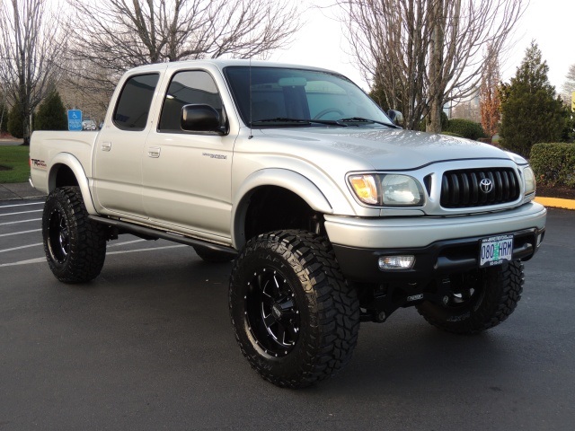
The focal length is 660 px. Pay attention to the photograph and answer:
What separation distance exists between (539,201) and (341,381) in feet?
30.2

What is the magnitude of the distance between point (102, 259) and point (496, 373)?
3.76 meters

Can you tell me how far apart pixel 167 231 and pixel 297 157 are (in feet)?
5.54

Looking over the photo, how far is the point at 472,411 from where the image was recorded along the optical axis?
11.9ft

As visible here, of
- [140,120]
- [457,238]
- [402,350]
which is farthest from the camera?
[140,120]

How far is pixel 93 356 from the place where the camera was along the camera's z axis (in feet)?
14.6

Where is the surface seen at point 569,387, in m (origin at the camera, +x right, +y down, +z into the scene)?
(1.68, 1.03, 3.95)

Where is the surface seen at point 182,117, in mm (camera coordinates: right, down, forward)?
(-694, -653, 4387)

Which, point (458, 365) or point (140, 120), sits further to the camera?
point (140, 120)

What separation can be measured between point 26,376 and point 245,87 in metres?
2.45

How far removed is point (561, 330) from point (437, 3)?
7.13 metres

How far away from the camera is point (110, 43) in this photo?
18672 millimetres

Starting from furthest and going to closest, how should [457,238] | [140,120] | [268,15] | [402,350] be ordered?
[268,15] > [140,120] > [402,350] > [457,238]

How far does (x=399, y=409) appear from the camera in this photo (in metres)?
3.66

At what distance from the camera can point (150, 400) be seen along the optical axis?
377 centimetres

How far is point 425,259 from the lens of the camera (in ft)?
11.7

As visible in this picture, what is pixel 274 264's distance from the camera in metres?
3.90

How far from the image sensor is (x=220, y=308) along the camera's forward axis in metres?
5.70

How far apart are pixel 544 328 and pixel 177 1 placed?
15239 millimetres

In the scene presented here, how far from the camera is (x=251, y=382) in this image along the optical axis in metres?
4.06

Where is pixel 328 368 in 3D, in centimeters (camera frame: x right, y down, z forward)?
(23, 87, 375)

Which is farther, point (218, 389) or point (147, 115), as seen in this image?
point (147, 115)

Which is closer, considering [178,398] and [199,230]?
[178,398]
